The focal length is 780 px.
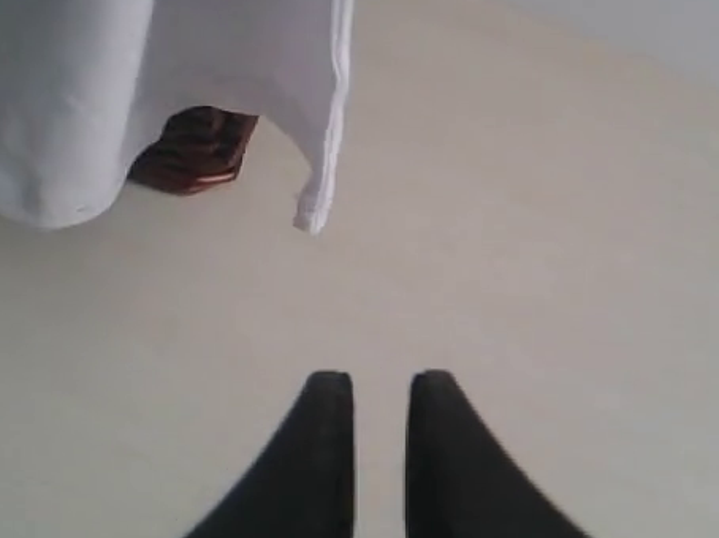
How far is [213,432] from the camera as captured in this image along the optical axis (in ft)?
1.095

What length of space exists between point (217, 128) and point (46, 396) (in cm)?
13.5

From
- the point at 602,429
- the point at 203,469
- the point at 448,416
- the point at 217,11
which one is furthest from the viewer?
the point at 602,429

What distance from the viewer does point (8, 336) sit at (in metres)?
0.335

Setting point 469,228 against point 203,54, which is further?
point 469,228

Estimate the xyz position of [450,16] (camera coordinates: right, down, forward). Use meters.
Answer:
(0.061, -0.169, 0.511)

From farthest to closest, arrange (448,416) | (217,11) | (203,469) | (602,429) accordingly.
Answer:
(602,429) > (203,469) > (217,11) > (448,416)

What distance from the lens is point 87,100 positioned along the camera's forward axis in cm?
24.6

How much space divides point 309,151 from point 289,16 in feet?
0.181

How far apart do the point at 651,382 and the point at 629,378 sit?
0.012 metres

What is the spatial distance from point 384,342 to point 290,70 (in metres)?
0.146

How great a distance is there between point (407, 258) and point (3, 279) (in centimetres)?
18.8

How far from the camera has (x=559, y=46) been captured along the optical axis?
518 millimetres

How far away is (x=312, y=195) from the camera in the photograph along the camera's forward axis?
0.268m

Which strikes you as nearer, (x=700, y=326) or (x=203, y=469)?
(x=203, y=469)

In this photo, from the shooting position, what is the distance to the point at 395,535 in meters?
0.331

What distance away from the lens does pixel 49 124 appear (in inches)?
10.16

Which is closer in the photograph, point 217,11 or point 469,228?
point 217,11

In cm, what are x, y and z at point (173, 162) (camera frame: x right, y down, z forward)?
(-8.9, -5.1, 37.5)

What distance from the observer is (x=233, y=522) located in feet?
0.257

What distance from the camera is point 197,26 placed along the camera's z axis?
11.25 inches

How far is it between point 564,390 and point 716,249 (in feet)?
0.486

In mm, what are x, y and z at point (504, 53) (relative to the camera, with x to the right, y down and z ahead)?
(95, -142, 504)
